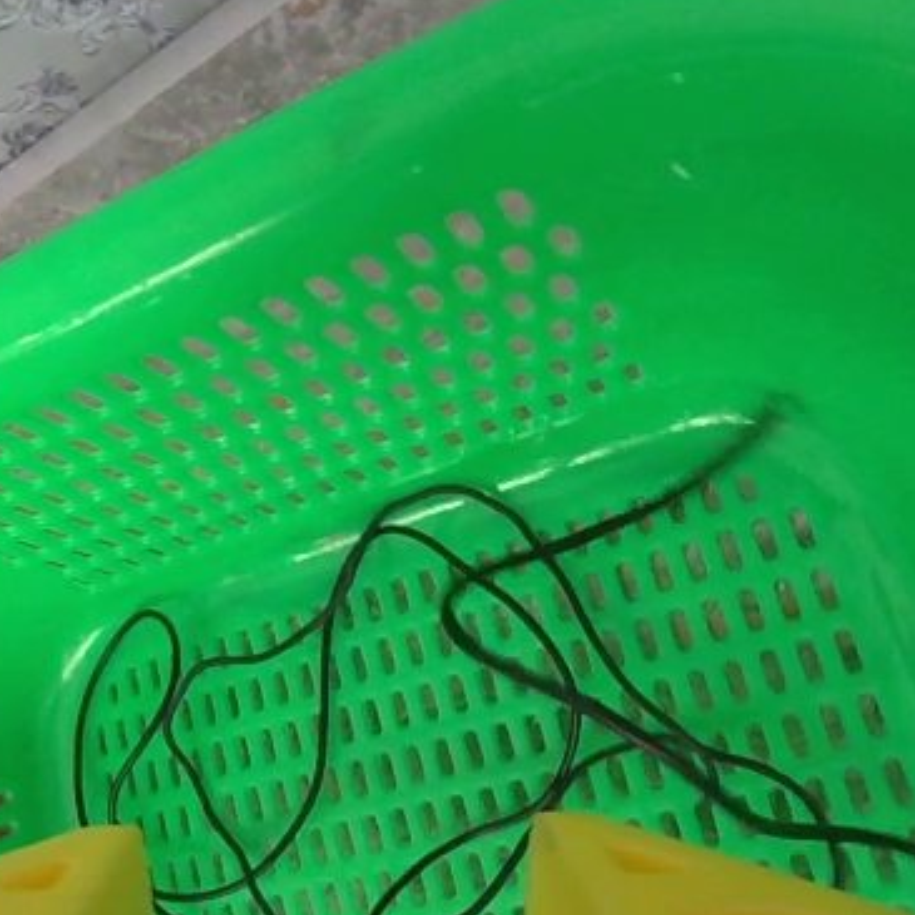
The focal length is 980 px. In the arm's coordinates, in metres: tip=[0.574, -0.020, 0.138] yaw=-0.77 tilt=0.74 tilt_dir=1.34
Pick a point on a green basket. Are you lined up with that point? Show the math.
Green basket: pixel (805, 161)
Spot straight below the gripper: (574, 759)
Error right in the picture ≈ 0.048 m
Error up in the picture ≈ 0.080 m
Picture right, in the arm's axes = (cos(yaw), sin(yaw)) = (cos(-0.77), sin(-0.77)) = (0.718, -0.696)
Picture up, in the arm's axes = (-sin(yaw), cos(yaw)) = (0.696, 0.718)
Move = error right × picture right + error up × picture up = 0.048 × (0.718, -0.696) + 0.080 × (0.696, 0.718) = (0.090, 0.024) m
New position = tip + move = (0.574, -0.020) + (0.090, 0.024) = (0.664, 0.004) m
Distance to move = √(0.090² + 0.024²) = 0.093 m
Lined up (within 0.02 m)? 0.093 ≥ 0.02, so no
